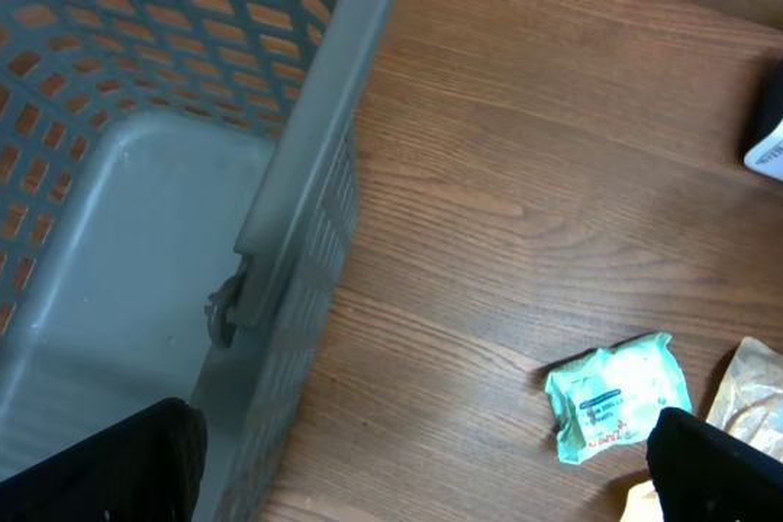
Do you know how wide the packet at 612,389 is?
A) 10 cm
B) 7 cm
A
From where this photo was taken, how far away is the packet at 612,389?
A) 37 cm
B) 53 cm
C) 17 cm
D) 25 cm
A
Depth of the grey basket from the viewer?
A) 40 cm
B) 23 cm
A
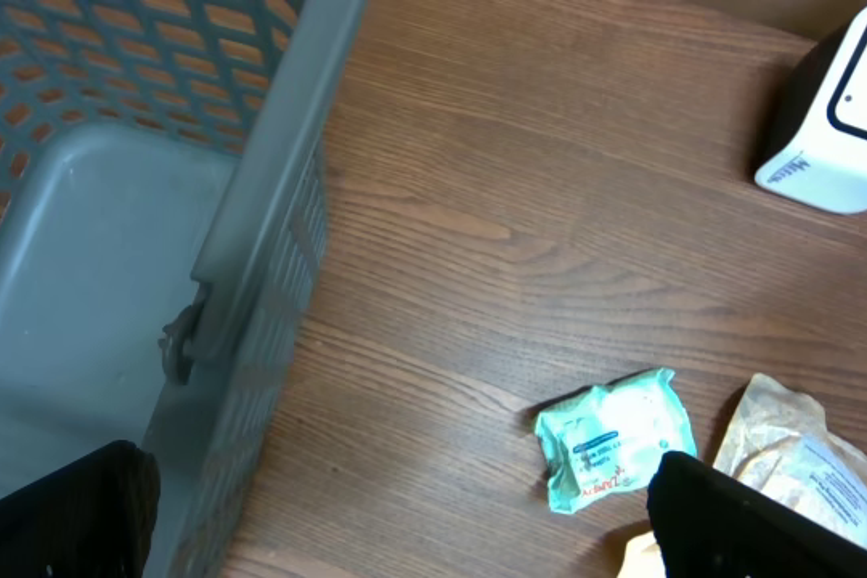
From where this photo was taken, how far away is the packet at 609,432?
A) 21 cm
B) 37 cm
B
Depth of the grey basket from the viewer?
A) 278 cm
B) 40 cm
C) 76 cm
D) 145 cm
B
